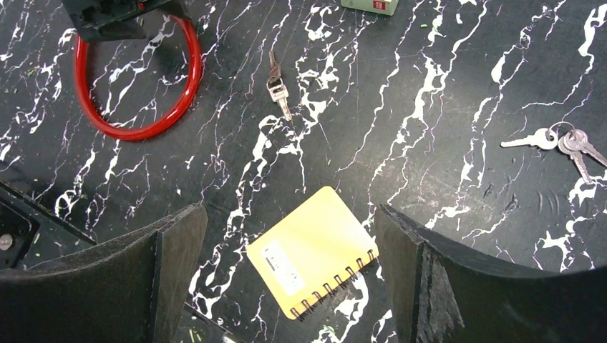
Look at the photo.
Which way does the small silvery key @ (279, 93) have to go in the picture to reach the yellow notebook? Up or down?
Down

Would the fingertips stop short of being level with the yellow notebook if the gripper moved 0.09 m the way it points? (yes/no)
No

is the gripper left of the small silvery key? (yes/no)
No

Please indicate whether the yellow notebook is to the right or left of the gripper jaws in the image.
Right

